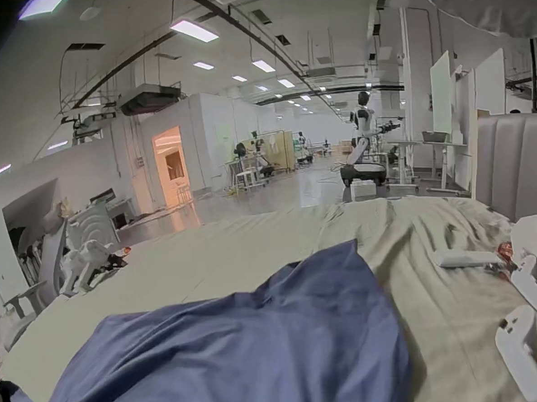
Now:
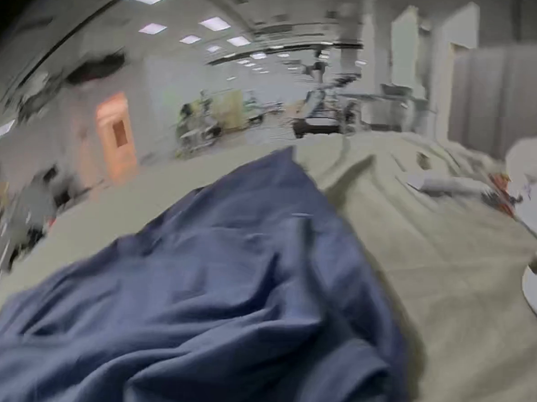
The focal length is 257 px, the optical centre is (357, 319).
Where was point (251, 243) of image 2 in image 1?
[333, 309]
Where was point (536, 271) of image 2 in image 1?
[503, 327]
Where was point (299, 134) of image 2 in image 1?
[346, 179]
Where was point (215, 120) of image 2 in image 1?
[266, 161]
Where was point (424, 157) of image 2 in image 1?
[450, 228]
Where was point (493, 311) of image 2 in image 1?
[469, 353]
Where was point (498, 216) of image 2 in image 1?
[495, 283]
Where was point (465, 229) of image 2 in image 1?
[466, 298]
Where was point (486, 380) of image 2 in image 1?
[455, 387]
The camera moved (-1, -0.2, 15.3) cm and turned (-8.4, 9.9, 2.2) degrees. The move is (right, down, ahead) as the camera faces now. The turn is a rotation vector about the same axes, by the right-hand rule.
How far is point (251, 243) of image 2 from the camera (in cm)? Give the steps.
In image 1: (333, 309)
Lens distortion: too large to triangulate
Estimated depth ≈ 19.6 cm
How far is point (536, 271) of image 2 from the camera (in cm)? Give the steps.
In image 1: (503, 327)
Lens distortion: too large to triangulate
Estimated depth ≈ 17.1 cm
